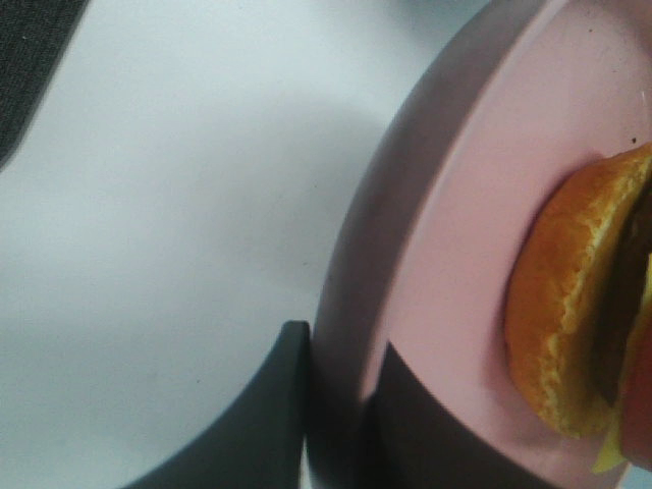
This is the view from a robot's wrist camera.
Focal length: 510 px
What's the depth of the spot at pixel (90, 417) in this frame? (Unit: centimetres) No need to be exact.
23 centimetres

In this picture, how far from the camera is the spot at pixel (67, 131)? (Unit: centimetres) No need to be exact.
21 centimetres

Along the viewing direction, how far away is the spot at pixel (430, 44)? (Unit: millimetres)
310 millimetres

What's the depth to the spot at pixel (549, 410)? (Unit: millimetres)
151 millimetres

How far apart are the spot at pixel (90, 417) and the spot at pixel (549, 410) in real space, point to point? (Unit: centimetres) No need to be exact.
20 centimetres

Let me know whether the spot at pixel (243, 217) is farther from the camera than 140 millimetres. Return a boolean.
true

